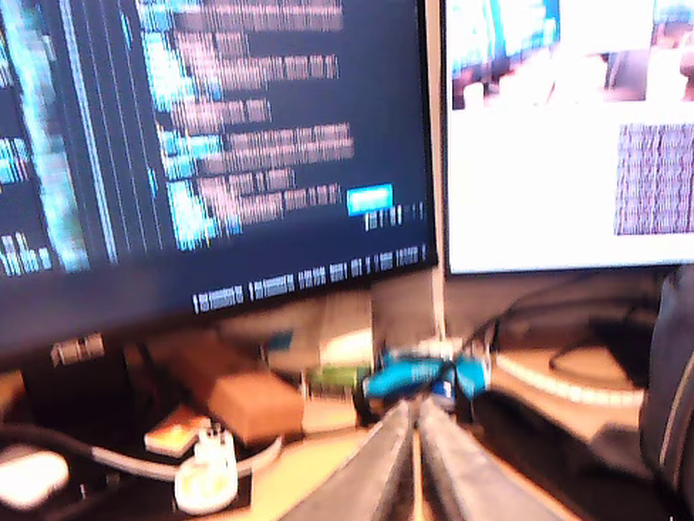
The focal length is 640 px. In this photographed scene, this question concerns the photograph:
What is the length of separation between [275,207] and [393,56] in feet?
0.536

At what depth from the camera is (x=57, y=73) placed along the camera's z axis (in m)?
0.426

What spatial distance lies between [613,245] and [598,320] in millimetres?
166

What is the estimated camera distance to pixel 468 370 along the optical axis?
609 mm

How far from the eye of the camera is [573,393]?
58.7 cm

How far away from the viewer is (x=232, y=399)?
1.714ft

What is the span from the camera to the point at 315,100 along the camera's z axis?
51.7 centimetres

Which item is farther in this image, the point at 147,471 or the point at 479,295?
the point at 479,295

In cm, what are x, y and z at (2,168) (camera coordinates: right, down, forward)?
(-21.3, -5.7, 42.0)

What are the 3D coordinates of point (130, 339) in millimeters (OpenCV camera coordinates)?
(-156, 57, 478)

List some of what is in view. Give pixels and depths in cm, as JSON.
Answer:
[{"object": "code monitor", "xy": [172, 117], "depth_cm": 46.6}]

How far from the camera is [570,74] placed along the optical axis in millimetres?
565

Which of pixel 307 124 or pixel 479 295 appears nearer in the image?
pixel 307 124

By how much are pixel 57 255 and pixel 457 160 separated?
337 mm

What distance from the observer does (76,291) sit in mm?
453

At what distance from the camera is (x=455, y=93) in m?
0.573

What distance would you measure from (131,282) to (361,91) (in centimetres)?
23.6
